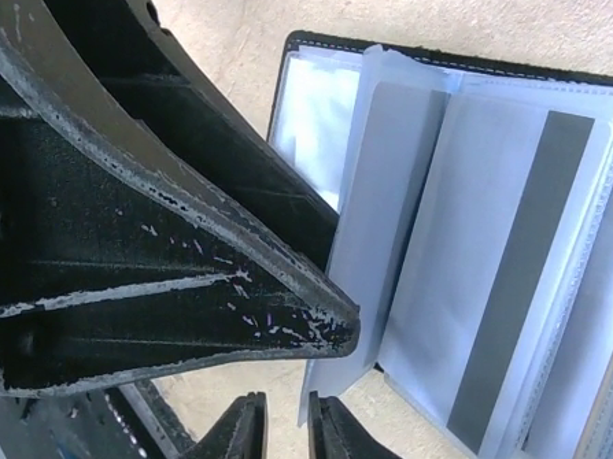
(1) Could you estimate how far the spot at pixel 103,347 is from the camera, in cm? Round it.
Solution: 13 cm
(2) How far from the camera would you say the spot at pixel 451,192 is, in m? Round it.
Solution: 0.17 m
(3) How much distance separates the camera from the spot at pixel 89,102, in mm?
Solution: 100 mm
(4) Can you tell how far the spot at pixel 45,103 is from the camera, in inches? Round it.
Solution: 4 in
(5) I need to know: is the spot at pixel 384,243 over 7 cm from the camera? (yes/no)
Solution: Yes
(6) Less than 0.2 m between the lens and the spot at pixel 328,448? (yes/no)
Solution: Yes
